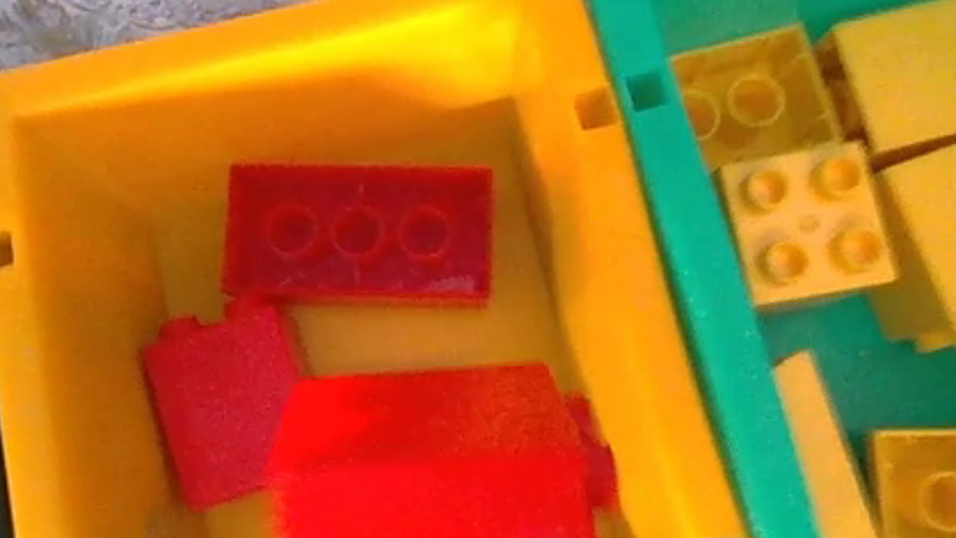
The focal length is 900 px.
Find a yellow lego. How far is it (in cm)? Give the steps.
Position in the image: (799, 209)
Opposite edges: (789, 154), (825, 296)
Span in pixels = √((825 − 789)² + (296 − 154)²) = 146 px
Real span ≈ 3.1 cm
Depth = focal length × real span / span in pixels = 900 × 3.1 / 146 = 19.1 cm
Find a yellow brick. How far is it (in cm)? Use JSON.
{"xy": [947, 525], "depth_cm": 19.6}
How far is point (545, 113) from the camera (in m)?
0.176
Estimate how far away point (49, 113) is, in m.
0.170
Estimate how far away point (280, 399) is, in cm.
20.0
